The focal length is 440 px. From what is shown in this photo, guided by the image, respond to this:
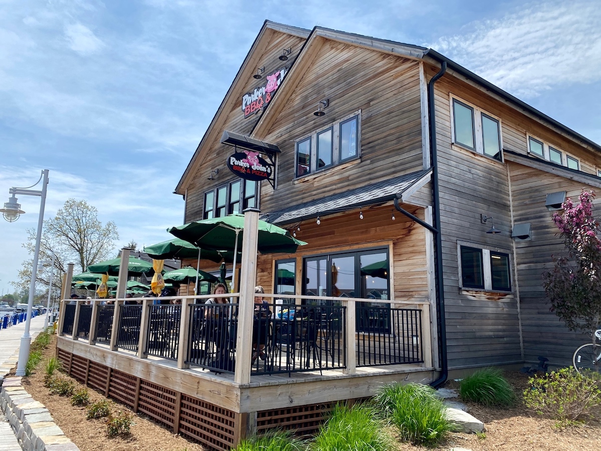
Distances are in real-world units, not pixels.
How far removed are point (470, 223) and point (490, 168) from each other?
1831 mm

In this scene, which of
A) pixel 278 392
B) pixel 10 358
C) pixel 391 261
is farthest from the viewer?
pixel 10 358

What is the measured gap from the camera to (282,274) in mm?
12258

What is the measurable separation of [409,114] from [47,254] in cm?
4255

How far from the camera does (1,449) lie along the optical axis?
6.82m

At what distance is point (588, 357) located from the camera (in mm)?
8531

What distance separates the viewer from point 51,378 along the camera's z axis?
1057 cm

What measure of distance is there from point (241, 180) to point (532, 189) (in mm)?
9300

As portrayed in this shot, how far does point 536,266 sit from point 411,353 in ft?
12.7

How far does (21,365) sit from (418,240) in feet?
34.4

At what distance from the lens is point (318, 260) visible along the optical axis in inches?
435

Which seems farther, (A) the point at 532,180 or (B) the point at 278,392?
(A) the point at 532,180

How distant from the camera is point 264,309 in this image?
615 centimetres

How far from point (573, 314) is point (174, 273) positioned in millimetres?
9897

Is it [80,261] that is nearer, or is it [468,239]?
[468,239]

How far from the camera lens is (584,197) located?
862cm

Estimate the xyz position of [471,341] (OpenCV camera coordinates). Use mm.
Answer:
(3516, 2380, 8977)

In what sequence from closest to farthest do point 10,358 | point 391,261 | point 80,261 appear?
point 391,261, point 10,358, point 80,261

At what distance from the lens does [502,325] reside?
31.9 ft

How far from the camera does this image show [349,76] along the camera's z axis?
11.4 meters

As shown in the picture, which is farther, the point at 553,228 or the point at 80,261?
the point at 80,261

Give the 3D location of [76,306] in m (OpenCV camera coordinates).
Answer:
(-6.46, 2.35, 12.55)

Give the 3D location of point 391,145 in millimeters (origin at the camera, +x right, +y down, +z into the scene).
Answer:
(2075, -1825, 9883)
